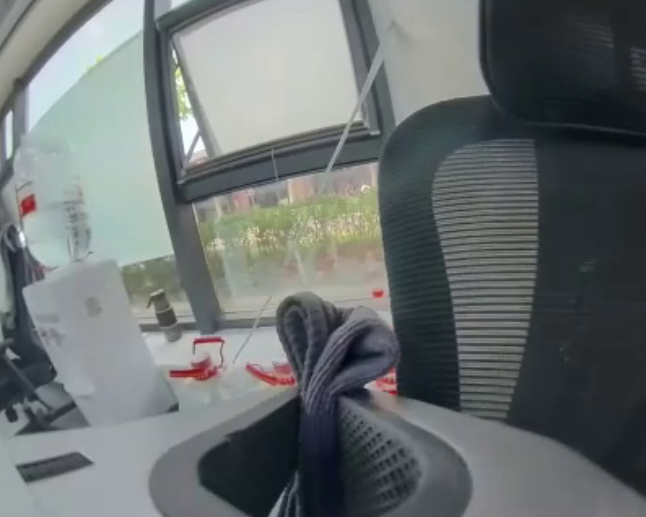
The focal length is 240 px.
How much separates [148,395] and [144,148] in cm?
115.0

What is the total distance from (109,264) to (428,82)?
1113mm

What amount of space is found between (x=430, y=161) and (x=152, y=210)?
1.34 meters

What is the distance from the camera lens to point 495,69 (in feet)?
0.35

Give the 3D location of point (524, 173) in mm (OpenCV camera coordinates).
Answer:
(141, -60, 141)

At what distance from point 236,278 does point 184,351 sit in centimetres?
43.1

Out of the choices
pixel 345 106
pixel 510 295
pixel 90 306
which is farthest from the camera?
pixel 345 106

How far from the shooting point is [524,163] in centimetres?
14.0

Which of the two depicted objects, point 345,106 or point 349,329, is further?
point 345,106

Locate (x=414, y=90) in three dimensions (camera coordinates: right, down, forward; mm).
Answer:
(207, -382, 484)

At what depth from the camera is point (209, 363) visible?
66.7cm

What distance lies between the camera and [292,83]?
948mm

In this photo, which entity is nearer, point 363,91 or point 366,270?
point 363,91

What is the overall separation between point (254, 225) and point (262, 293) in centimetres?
34.5

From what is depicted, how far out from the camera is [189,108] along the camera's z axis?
1020 mm

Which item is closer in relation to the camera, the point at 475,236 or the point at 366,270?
the point at 475,236

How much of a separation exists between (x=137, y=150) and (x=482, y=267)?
1473mm

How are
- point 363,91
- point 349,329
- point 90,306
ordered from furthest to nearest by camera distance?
point 90,306 > point 363,91 > point 349,329

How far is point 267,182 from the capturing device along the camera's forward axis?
966mm

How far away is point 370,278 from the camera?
111.0cm

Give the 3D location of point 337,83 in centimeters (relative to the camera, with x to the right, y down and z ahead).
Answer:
(6.5, -74.5, 93.1)

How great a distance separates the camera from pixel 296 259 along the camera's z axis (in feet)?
3.67

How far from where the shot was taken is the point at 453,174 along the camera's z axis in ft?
0.57
